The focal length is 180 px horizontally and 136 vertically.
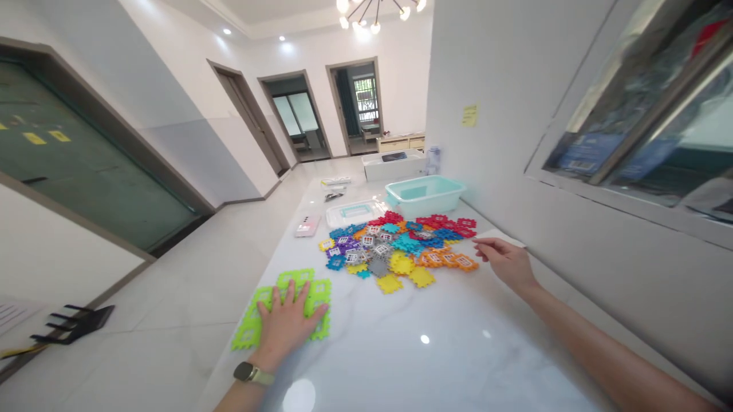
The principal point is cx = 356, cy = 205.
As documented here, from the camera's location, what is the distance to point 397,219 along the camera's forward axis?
2.051ft

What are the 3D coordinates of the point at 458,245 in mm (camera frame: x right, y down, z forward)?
(280, 146, 488)

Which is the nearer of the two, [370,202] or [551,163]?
[551,163]

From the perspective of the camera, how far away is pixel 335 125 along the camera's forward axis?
3772 mm

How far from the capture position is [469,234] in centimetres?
52.5

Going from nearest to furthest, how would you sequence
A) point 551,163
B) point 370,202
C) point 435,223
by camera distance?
point 551,163 → point 435,223 → point 370,202

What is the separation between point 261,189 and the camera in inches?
111.69

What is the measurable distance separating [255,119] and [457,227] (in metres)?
3.848

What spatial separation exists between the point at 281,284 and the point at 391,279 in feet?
0.930

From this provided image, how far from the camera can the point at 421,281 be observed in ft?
1.343

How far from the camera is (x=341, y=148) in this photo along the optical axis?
4083 millimetres

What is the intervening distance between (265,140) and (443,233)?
3826 mm

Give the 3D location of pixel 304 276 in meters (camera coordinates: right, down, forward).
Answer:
(-0.144, 0.256, 0.482)

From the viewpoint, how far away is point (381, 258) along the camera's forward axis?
1.515 ft

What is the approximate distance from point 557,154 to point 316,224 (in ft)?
2.284

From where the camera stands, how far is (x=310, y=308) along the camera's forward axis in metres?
0.394

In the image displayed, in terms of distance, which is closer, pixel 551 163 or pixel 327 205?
pixel 551 163

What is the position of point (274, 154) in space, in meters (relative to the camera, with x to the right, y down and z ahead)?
(-1.737, -1.400, 3.725)

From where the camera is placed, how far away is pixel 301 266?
52.4 centimetres

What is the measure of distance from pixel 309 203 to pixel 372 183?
1.242 ft

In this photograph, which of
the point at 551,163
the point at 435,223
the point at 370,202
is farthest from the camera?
the point at 370,202

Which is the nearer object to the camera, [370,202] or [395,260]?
[395,260]

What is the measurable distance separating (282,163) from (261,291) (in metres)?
4.157
